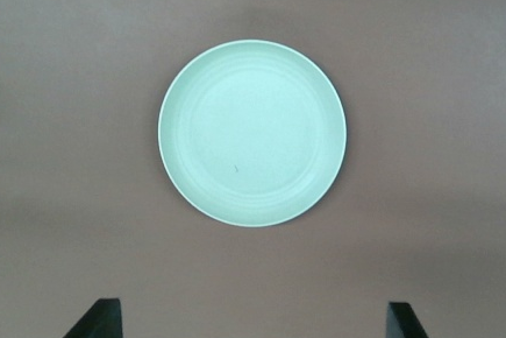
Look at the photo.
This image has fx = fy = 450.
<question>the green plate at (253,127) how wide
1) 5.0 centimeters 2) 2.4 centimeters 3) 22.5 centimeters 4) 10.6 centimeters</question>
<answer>3) 22.5 centimeters</answer>
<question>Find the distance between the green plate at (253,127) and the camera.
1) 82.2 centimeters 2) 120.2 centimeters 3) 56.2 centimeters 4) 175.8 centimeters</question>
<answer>3) 56.2 centimeters</answer>
